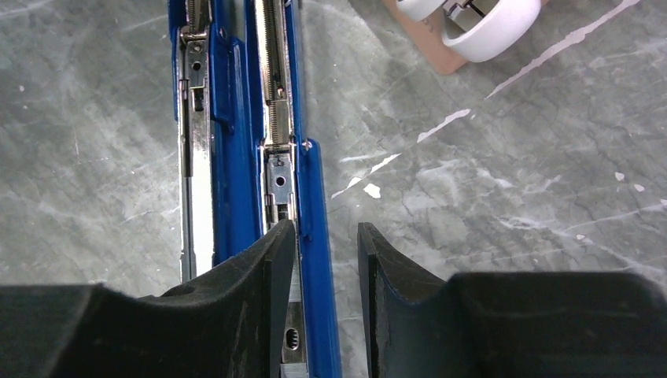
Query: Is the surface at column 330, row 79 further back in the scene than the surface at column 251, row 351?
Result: Yes
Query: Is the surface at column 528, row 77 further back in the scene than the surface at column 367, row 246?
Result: Yes
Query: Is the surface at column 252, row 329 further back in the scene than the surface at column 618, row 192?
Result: No
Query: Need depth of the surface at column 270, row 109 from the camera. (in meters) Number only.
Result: 0.158
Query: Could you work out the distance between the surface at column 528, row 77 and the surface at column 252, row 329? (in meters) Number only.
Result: 0.172
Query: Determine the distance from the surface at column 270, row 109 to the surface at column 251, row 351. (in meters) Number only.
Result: 0.110
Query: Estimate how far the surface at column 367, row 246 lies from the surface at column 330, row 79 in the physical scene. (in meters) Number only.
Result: 0.103
